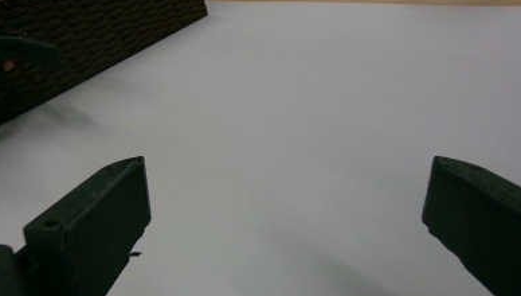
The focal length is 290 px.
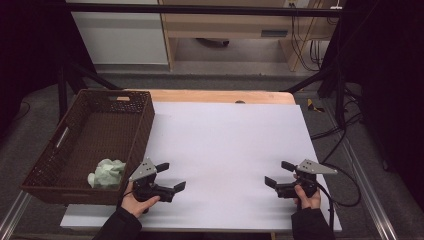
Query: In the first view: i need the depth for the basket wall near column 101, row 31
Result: 40.8 centimetres
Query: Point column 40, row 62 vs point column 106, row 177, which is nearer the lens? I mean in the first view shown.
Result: point column 106, row 177
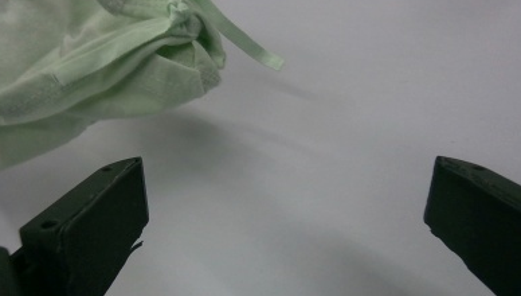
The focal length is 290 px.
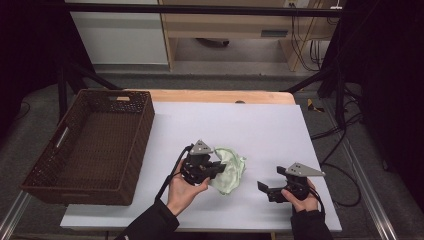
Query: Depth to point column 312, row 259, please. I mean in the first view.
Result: 15.0 centimetres
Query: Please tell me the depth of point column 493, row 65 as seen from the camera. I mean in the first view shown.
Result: 23.4 centimetres
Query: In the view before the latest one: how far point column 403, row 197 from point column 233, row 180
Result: 9.2 centimetres
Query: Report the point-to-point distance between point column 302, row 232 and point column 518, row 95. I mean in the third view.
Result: 15.7 centimetres
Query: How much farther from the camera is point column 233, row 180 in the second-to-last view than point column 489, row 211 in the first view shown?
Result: 10.9 centimetres
